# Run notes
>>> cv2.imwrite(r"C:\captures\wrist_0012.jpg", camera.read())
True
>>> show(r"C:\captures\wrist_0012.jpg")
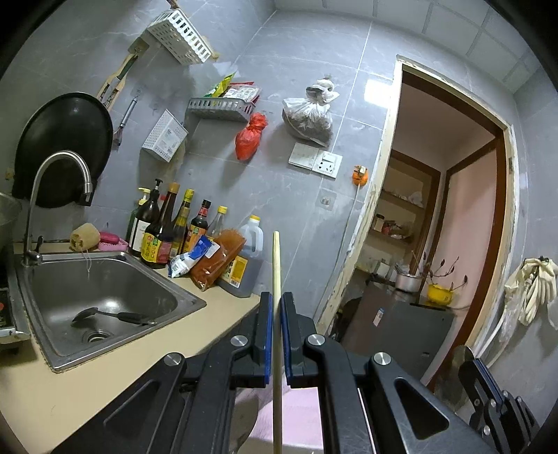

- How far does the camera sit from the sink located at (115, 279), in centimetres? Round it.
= 51
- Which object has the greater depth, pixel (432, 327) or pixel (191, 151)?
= pixel (432, 327)
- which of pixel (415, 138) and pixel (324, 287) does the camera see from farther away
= pixel (415, 138)
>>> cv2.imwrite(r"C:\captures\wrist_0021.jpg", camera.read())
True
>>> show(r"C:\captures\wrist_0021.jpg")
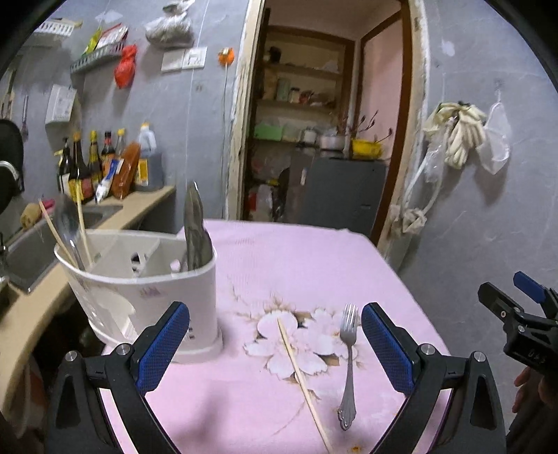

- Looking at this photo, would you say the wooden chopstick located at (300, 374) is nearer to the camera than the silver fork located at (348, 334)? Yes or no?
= yes
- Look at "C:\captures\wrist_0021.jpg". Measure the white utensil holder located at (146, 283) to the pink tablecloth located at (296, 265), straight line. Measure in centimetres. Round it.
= 29
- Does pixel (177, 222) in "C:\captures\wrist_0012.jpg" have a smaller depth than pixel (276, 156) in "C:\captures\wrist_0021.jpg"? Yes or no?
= yes
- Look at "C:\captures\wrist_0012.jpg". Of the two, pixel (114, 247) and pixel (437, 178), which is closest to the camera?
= pixel (114, 247)
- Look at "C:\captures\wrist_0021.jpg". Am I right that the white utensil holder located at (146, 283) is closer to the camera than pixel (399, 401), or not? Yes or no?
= yes
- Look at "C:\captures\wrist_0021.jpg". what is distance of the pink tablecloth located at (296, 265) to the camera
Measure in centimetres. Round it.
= 39
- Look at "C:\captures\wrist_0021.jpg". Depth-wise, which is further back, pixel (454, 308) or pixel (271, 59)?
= pixel (271, 59)
